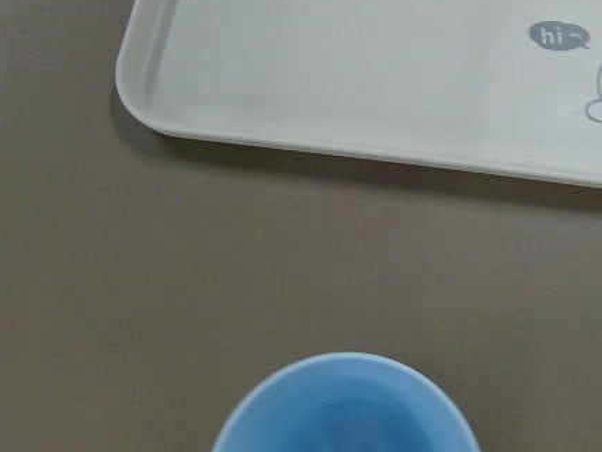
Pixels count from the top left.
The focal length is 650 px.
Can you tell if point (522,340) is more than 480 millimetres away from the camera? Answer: Nope.
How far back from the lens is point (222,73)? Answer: 314 millimetres.
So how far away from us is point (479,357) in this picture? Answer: 261 millimetres.
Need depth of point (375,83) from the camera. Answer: 304 millimetres.
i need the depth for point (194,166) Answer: 302 millimetres.
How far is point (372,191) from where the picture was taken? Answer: 288 millimetres.
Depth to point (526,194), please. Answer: 279 millimetres.
